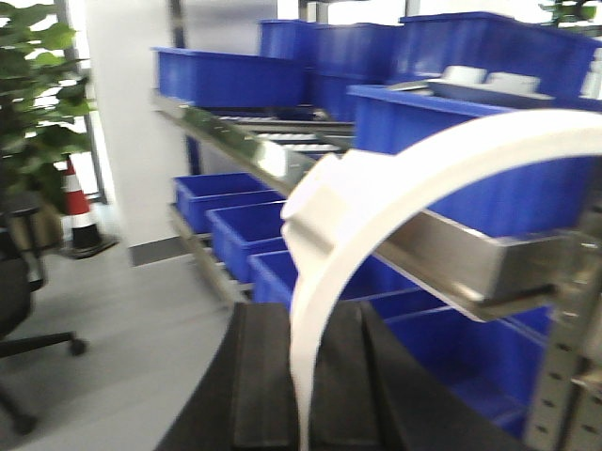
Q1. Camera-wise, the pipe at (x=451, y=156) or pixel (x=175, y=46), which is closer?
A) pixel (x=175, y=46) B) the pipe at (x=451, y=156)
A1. B

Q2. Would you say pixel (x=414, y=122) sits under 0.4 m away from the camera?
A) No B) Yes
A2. A

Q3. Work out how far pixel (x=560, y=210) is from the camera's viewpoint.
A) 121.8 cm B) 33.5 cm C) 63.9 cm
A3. C

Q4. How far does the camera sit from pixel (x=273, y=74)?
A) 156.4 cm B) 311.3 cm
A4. A

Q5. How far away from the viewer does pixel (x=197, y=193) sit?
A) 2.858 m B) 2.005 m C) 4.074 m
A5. B

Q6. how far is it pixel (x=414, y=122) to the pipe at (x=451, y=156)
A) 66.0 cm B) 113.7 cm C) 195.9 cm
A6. A

